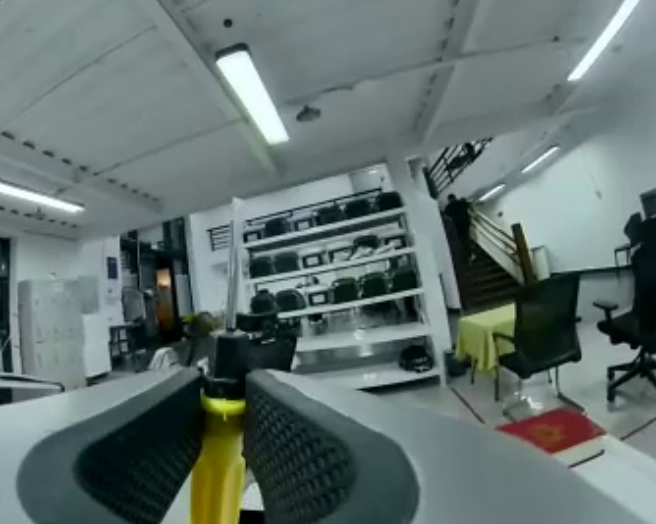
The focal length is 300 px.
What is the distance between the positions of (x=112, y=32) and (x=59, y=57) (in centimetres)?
43.8

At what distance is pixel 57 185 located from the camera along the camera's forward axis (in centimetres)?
250.8

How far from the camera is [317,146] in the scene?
11.740 feet

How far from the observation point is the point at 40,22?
0.814 metres

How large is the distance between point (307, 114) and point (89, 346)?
4829mm

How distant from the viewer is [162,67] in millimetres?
1598

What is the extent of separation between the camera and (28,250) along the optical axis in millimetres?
3083

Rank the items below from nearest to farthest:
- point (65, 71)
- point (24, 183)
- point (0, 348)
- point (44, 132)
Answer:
point (65, 71), point (44, 132), point (24, 183), point (0, 348)

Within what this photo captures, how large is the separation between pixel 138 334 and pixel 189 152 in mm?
4346

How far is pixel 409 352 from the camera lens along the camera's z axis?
337.3 centimetres

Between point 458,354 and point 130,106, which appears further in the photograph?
point 458,354

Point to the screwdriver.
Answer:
[217,489]

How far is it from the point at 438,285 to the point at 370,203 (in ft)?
4.043

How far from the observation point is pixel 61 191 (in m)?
2.634

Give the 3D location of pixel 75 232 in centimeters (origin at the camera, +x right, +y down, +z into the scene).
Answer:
(-435.5, -43.1, 394.0)

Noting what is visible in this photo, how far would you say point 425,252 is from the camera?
3.627 meters

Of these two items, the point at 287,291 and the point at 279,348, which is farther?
the point at 287,291

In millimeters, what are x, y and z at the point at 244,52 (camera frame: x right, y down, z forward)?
(-388, -1153, 1353)
